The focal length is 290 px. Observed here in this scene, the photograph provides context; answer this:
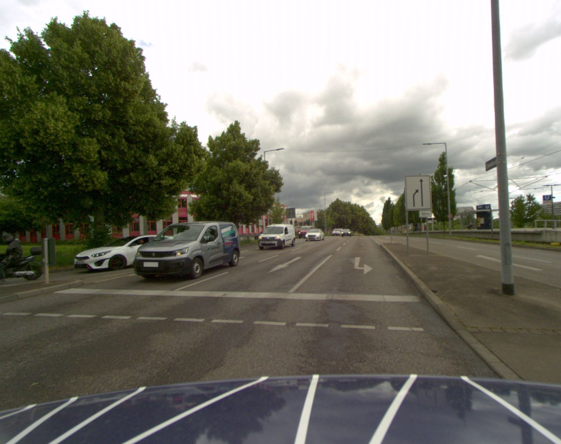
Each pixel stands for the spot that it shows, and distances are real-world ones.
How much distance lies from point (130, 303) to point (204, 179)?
2421 cm

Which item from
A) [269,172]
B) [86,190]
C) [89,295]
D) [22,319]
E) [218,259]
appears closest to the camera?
[22,319]

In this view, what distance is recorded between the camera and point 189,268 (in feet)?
29.1

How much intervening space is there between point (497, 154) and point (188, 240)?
978 centimetres

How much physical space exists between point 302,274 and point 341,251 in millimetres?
8942

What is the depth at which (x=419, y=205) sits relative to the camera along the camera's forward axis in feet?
41.3

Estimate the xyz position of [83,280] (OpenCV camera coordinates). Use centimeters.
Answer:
(-685, 207, 1115)

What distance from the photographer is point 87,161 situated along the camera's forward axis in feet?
45.1

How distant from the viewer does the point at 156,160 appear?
15.8 meters

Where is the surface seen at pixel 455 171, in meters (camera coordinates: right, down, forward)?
(21.65, -6.17, 33.38)

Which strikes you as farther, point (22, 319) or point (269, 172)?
point (269, 172)

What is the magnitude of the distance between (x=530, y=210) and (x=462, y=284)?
2203 inches

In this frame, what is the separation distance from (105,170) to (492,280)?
57.8 ft

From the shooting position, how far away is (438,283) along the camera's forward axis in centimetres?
685

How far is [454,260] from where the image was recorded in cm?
1217

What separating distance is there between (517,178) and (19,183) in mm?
43504

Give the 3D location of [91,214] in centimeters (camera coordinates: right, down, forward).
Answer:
(-1009, -37, 1717)

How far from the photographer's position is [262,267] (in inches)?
469

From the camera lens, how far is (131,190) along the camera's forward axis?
16488 millimetres

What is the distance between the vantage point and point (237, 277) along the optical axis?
9872 mm

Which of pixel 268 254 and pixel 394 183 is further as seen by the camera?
pixel 268 254

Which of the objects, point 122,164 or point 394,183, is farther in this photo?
point 122,164

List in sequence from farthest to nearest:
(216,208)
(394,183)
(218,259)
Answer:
(216,208) > (394,183) > (218,259)
